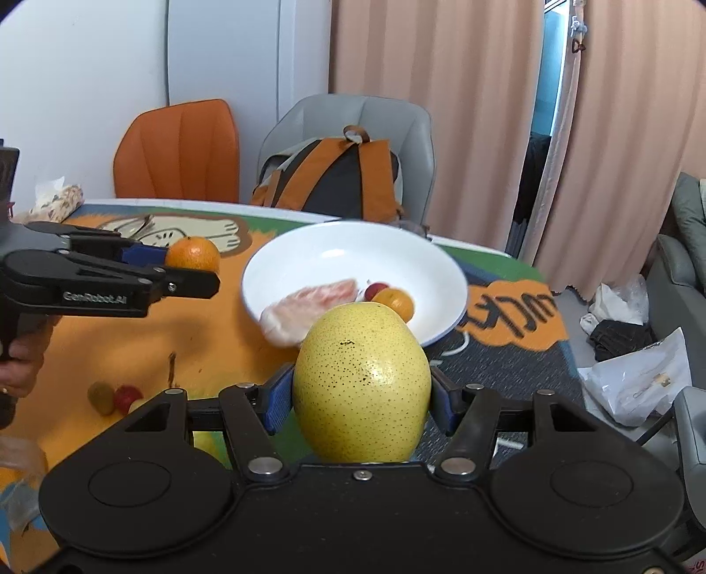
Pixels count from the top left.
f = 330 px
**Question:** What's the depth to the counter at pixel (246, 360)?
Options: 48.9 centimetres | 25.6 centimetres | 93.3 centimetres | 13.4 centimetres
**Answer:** 25.6 centimetres

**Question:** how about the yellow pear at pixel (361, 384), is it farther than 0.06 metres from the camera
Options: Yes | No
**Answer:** Yes

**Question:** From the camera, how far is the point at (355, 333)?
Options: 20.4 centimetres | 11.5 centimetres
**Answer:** 11.5 centimetres

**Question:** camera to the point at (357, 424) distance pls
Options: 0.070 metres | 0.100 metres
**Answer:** 0.100 metres

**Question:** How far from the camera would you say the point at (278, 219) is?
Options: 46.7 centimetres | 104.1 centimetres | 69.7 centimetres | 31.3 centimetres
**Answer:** 46.7 centimetres

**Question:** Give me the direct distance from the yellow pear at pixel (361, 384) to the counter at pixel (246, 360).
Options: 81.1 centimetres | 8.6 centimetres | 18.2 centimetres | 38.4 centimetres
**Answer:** 18.2 centimetres

